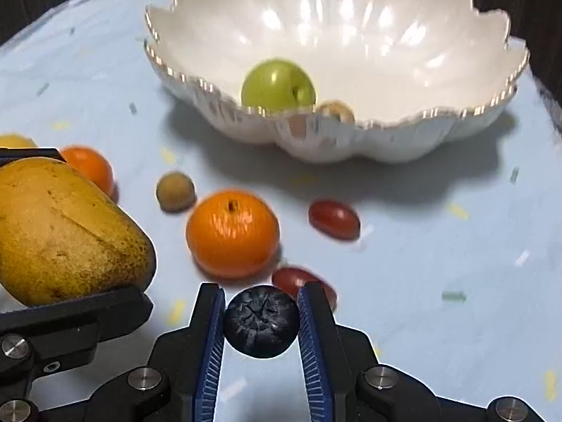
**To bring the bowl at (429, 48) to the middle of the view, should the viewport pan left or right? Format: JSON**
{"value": "right"}

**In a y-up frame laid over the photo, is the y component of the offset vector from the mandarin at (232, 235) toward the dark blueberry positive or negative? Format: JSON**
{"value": "negative"}

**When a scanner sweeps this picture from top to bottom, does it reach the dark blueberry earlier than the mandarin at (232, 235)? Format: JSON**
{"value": "no"}

